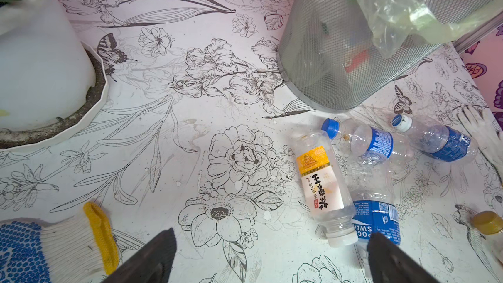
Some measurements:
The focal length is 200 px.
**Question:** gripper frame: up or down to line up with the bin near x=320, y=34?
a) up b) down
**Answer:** a

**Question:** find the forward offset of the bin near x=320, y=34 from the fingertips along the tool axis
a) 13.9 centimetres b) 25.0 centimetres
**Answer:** b

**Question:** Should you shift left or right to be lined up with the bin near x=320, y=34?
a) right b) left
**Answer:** a

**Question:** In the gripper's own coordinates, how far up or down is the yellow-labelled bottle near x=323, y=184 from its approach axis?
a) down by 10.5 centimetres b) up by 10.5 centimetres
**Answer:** a

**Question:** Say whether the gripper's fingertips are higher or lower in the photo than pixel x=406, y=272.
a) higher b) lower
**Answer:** a

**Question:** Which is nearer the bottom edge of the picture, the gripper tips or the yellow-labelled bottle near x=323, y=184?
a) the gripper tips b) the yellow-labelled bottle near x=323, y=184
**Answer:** a

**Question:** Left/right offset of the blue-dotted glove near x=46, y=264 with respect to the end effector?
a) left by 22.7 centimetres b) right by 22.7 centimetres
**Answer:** a

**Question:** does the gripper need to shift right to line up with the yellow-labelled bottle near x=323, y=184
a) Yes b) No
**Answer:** a

